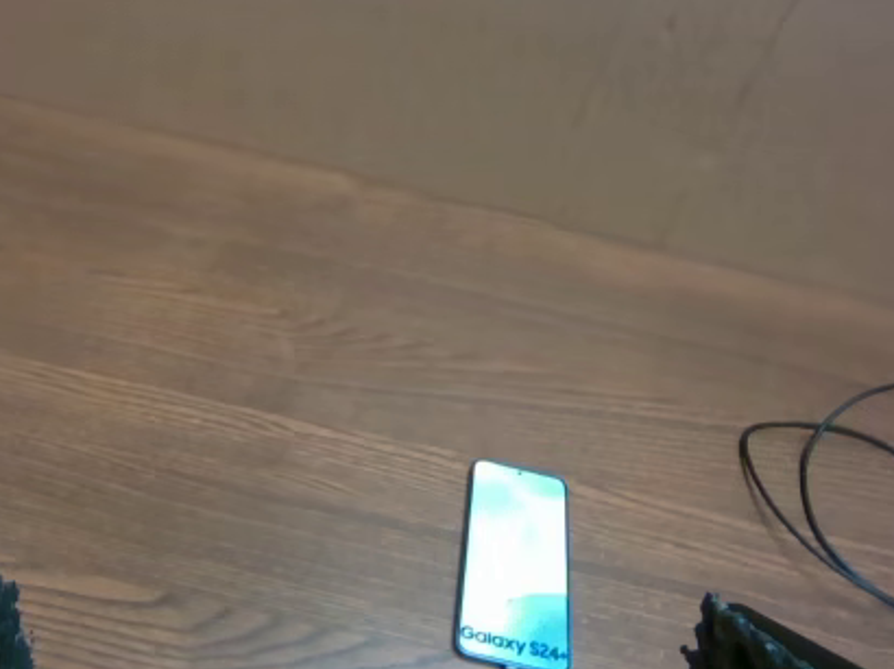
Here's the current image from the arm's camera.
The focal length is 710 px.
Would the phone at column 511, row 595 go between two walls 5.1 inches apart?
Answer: yes
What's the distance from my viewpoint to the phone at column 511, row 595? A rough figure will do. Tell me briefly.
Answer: The z-distance from the camera to the phone at column 511, row 595 is 0.48 meters.
